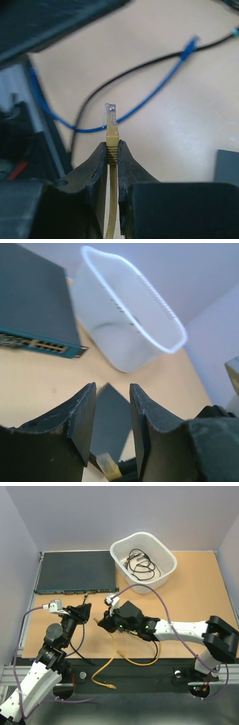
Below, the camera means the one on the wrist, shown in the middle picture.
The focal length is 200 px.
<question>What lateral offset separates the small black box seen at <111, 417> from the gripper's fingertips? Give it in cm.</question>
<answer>Around 1.1 cm left.</answer>
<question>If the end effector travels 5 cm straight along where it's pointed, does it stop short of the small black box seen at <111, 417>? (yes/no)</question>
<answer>yes</answer>
